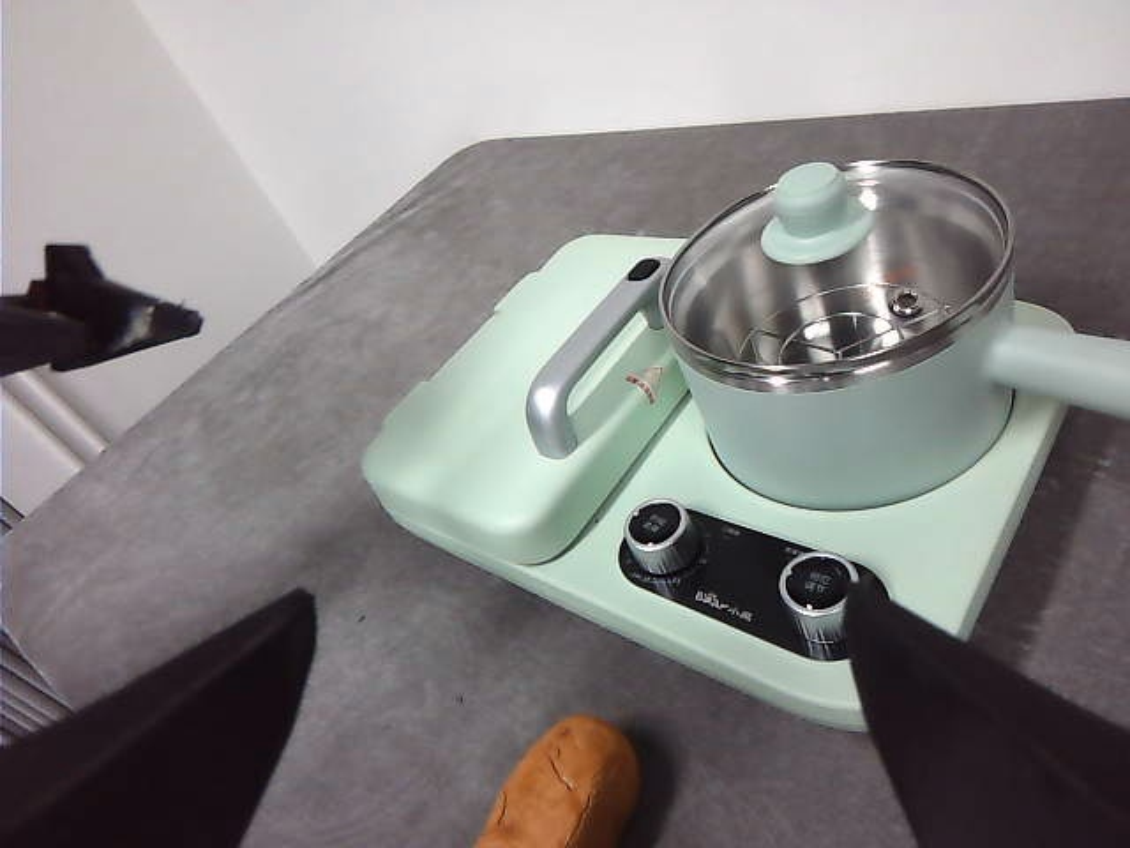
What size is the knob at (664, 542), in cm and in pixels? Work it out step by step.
True span ≈ 3.7 cm
Opposite edges: (644, 502), (678, 569)
Apparent span = √((678 - 644)² + (569 - 502)²) = 75 px
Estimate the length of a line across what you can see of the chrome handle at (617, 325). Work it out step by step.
True span ≈ 13.1 cm
Opposite edges: (534, 442), (664, 259)
Apparent span = √((664 - 534)² + (442 - 259)²) = 224 px
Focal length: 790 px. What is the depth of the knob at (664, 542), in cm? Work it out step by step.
Depth = focal length × true span / apparent span = 790 × 3.7 / 75 = 39.0 cm
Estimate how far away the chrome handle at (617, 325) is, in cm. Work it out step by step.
Depth = focal length × true span / apparent span = 790 × 13.1 / 224 = 46.2 cm
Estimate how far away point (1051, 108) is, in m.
0.644
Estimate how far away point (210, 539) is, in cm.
64.9
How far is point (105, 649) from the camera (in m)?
0.599
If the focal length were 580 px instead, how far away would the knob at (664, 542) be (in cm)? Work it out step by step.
Depth = focal length × true span / apparent span = 580 × 3.7 / 75 = 28.6 cm
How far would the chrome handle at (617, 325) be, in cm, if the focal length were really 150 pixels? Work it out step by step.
Depth = focal length × true span / apparent span = 150 × 13.1 / 224 = 8.8 cm
